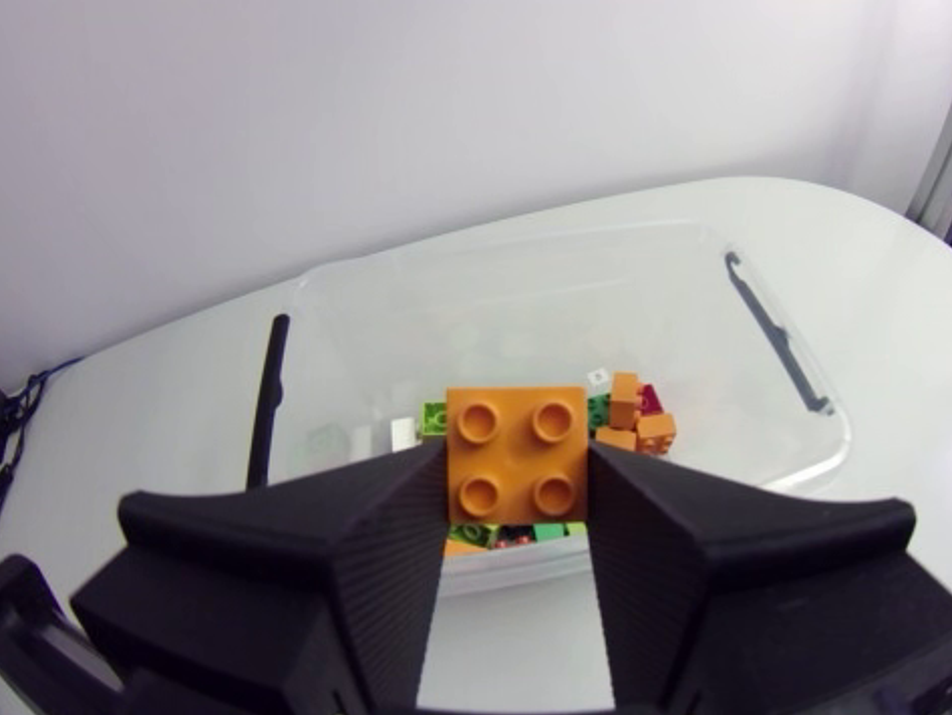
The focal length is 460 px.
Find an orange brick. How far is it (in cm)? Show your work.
Position in the image: (516, 425)
Opposite edges: (517, 389), (517, 522)
Span in pixels = 522 − 389 = 133 px
Actual span ≈ 3.2 cm
Depth = focal length × actual span ÷ span in pixels = 460 × 3.2 ÷ 133 = 11.1 cm
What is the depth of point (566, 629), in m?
0.272
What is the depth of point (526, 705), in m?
0.234
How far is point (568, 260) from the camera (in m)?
0.286
